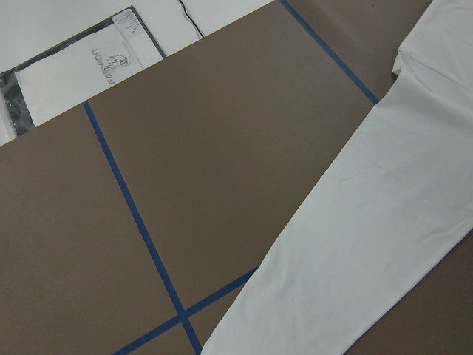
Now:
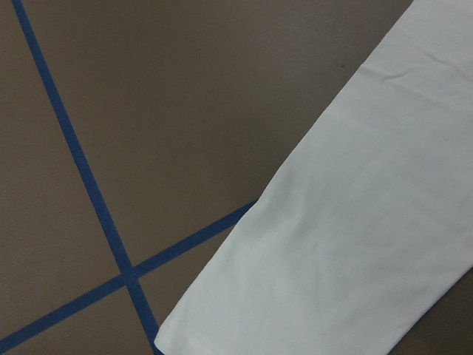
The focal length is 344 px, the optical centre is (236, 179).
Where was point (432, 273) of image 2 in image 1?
[364, 314]
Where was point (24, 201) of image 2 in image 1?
[115, 269]
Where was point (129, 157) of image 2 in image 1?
[178, 239]
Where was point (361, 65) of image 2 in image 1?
[326, 171]
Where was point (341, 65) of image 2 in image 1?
[313, 170]
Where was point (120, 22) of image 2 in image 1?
[165, 139]
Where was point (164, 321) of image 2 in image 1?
[205, 344]
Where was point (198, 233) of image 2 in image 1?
[222, 289]
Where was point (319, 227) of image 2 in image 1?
[296, 285]
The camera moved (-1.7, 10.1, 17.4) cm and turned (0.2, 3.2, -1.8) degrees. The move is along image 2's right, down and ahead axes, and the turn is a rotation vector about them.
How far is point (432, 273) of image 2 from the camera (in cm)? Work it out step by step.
In image 1: (364, 314)
Lens distortion: small
Corrected for the turn = (364, 314) rotated by (-0.2, -3.2, 1.8) degrees = (339, 316)
Shift in x = 339 - 432 = -93 px
Pixels from centre = 339 - 236 = 103 px
Depth = (focal length × move right - pixels from centre × move ahead) / shift = (344 × (-1.7) - 103 × 17.4) / (-93) = (-584.8 - 1792.2) / (-93) = -2377 / (-93) = 25.6 cm
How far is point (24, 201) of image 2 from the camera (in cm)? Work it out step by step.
In image 1: (115, 269)
Lens distortion: small
Corrected for the turn = (115, 269) rotated by (-0.2, -3.2, 1.8) degrees = (90, 268)
Shift in y = 268 - 201 = 67 px
Pixels from centre = 268 - 179 = 89 px
Depth = (focal length × move down - pixels from centre × move ahead) / shift = (344 × 10.1 - 89 × 17.4) / 67 = (3474.4 - 1548.6) / 67 = 1925.8 / 67 = 28.7 cm
